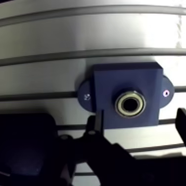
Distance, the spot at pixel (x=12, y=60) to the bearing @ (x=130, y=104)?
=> About 0.16 m
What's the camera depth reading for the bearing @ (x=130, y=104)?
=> About 0.21 m
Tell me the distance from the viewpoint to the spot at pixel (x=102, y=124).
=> About 0.15 m
